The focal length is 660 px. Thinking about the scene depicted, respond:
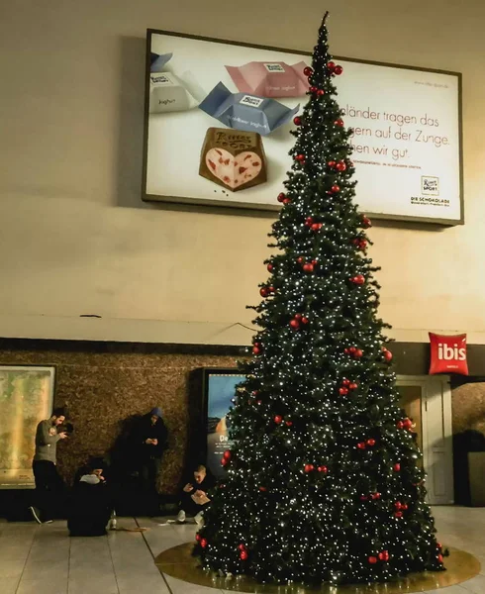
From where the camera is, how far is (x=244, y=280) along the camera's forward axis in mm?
11023

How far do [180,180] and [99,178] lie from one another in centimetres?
130

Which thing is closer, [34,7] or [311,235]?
[311,235]

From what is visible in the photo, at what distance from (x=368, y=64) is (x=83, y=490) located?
8655 mm

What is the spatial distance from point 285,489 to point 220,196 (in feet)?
19.9

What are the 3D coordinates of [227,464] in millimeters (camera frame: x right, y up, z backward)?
(-149, -1634, -6449)

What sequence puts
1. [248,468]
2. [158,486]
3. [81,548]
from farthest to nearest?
[158,486], [81,548], [248,468]

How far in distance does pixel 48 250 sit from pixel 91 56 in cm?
334

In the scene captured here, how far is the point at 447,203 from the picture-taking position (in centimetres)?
1187

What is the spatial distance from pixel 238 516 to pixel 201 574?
2.08 feet

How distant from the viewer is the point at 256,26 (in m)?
11.7

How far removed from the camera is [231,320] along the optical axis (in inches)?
428

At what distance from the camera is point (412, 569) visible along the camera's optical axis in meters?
6.23

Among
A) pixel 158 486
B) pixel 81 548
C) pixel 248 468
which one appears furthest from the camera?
pixel 158 486

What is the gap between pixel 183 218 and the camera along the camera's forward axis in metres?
11.0

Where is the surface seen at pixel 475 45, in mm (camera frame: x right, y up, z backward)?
(4467, 4828, -12688)

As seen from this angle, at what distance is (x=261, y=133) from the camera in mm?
11352

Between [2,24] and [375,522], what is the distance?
9407 millimetres

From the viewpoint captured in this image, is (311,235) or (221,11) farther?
(221,11)

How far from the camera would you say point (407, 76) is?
12.1 metres

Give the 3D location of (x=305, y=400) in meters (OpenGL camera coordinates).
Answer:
(0.59, -0.97, -6.20)

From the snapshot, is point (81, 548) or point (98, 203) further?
point (98, 203)

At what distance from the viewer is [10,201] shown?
33.9ft
